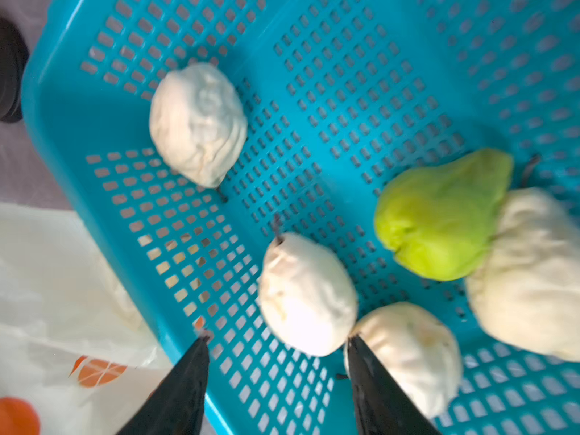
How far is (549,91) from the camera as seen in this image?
0.16 metres

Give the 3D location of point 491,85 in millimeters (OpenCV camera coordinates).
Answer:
(132, -81, 166)

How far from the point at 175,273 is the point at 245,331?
7.1 cm

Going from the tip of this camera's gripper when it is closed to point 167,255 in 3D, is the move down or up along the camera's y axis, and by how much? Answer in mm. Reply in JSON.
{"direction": "up", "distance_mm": 23}

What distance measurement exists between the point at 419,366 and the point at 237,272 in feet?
0.49

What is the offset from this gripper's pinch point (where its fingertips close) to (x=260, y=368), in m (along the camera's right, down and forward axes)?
(-0.020, 0.061, 0.095)

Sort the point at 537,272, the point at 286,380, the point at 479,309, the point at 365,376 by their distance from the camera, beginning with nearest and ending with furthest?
the point at 365,376 < the point at 537,272 < the point at 479,309 < the point at 286,380

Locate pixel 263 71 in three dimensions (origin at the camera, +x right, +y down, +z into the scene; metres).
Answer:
(-0.023, -0.116, 0.205)

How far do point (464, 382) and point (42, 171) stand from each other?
20.13 inches

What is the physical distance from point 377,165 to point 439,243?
0.07 metres

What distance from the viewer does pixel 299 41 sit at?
0.636 feet

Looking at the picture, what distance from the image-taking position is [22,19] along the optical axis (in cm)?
26.9

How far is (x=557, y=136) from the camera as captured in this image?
0.531 feet

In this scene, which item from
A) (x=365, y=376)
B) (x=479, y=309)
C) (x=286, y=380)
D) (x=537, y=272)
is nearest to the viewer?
(x=365, y=376)

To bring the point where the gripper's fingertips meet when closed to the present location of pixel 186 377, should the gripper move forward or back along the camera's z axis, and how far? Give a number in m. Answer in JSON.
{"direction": "back", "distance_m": 0.022}

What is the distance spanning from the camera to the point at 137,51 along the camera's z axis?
0.17 meters

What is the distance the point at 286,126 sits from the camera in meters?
0.21

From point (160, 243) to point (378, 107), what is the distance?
0.620 feet

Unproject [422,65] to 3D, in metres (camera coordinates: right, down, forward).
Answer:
(0.092, -0.099, 0.174)

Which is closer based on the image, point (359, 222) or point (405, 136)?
point (405, 136)

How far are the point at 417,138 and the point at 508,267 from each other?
0.10 metres

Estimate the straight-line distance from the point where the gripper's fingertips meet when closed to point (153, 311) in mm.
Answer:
102

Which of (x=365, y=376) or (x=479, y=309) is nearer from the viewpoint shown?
(x=365, y=376)

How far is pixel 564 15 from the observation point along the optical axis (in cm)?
14.8

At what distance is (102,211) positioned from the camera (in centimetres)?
15.5

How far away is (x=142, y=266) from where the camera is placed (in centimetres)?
15.9
